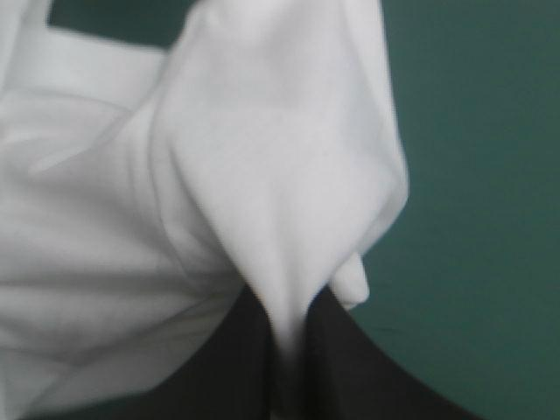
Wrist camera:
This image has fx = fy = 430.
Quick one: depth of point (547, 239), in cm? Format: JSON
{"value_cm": 23.0}
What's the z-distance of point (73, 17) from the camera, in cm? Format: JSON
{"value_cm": 20.2}
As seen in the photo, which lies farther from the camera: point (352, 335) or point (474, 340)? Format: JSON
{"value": "point (474, 340)"}
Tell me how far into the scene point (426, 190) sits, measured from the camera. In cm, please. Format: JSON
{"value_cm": 22.2}
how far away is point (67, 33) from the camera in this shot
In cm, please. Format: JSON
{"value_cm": 20.3}
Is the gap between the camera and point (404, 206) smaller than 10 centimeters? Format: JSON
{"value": false}
